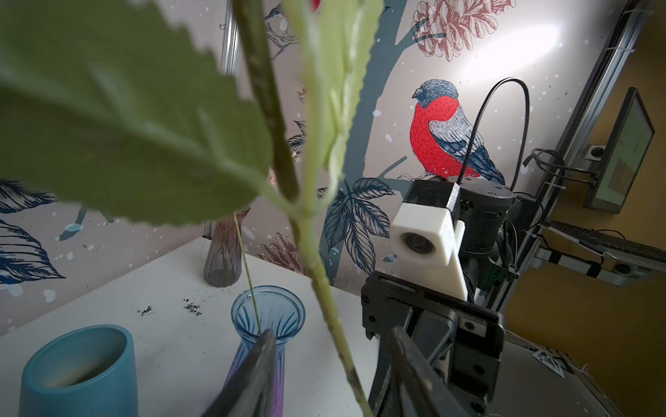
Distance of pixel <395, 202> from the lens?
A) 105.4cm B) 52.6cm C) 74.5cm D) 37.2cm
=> C
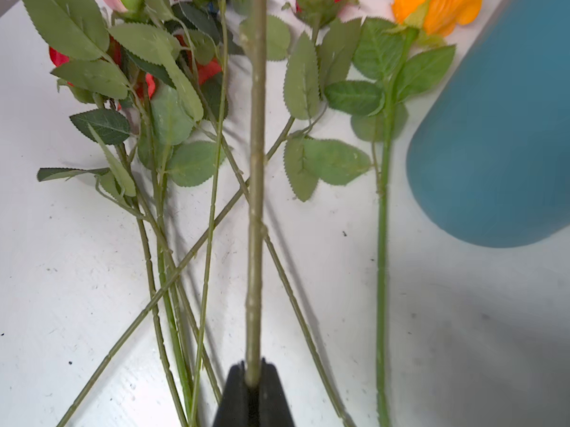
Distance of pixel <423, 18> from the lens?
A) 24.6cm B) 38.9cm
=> A
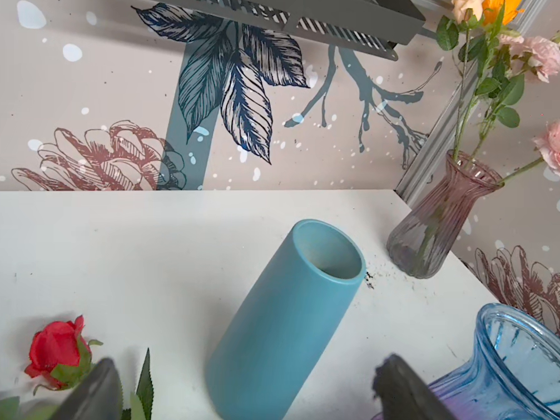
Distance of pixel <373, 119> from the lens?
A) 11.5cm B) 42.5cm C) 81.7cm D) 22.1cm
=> C
